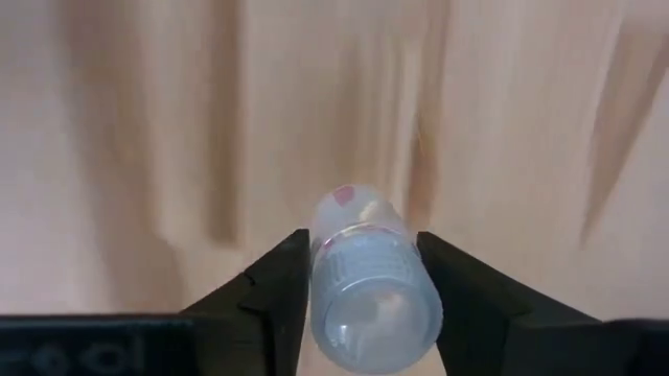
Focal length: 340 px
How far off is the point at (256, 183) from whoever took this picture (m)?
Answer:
Around 0.17 metres.
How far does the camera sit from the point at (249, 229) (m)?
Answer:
Around 0.18 metres.
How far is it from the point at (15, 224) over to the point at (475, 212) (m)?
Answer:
Around 0.24 metres.
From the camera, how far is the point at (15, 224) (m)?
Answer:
Around 0.18 metres.
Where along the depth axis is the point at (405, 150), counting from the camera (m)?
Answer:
Around 0.17 metres.
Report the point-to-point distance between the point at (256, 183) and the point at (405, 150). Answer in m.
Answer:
Around 0.08 metres.
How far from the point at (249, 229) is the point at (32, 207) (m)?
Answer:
Around 0.11 metres.
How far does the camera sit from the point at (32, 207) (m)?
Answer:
Around 0.17 metres.
